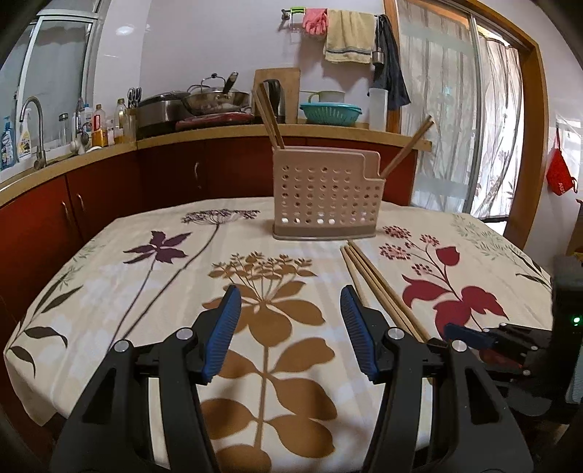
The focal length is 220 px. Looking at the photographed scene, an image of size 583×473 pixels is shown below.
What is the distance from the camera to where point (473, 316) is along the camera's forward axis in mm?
195

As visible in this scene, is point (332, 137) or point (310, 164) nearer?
point (310, 164)

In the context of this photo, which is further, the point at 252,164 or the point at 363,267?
the point at 252,164

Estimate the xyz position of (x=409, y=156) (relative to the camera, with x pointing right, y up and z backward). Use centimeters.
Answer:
(38.0, 25.1, -62.3)

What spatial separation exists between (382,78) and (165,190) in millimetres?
1149

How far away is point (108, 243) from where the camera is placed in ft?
1.102

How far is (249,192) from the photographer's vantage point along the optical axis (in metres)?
0.767

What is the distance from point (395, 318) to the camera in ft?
0.675

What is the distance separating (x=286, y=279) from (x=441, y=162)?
1.511m

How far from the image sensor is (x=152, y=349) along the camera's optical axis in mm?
69

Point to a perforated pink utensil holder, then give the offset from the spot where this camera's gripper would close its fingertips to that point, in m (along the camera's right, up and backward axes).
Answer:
[325, 196], offset (0.052, 0.093, -0.205)

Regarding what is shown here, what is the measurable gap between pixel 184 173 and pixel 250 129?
315 millimetres

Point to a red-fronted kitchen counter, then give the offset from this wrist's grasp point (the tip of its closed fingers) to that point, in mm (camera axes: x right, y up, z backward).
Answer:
[204, 134], offset (-299, 381, -547)

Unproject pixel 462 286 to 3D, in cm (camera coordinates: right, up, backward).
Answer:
(24.6, -7.5, -24.9)

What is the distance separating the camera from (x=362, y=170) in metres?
0.320

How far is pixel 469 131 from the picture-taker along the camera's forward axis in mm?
1074

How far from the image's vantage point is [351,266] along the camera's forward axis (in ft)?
0.989

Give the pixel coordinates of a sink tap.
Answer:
[40, 136]

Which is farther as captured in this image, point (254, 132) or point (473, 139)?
point (473, 139)

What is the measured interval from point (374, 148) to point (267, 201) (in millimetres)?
373
